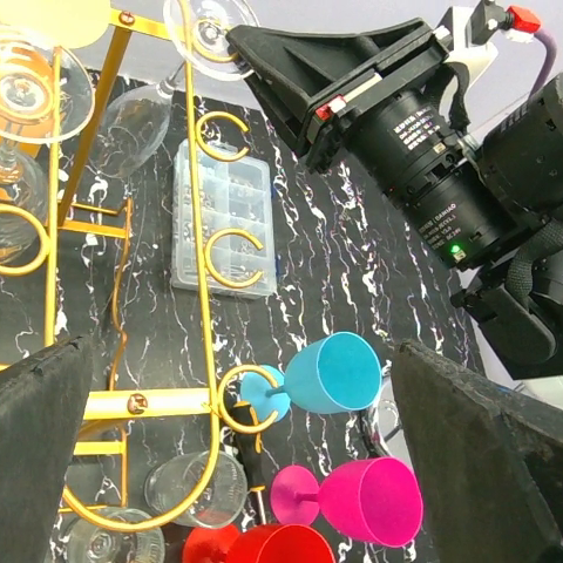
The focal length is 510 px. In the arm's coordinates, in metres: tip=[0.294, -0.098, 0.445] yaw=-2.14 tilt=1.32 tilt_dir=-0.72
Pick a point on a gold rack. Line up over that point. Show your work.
Gold rack: at (116, 405)
Spot straight below the gripper: (128, 400)
Offset right in the image ≈ -0.004 m
Offset up in the image ≈ -0.003 m
Image right, in the arm's axes = (cos(yaw), sin(yaw)) = (cos(-2.14), sin(-2.14)) = (-0.539, -0.842)
Image up, in the arm's axes = (-sin(yaw), cos(yaw)) = (0.842, -0.539)
Move = offset right × image right + offset up × image up = -0.004 × (-0.539, -0.842) + (-0.003) × (0.842, -0.539) = (0.000, 0.005) m
Target = tip + move = (0.294, -0.098) + (0.000, 0.005) = (0.294, -0.093) m
Distance to move = √(0.000² + 0.005²) = 0.005 m
Already lined up (within 0.02 m)? 0.005 < 0.02, so yes
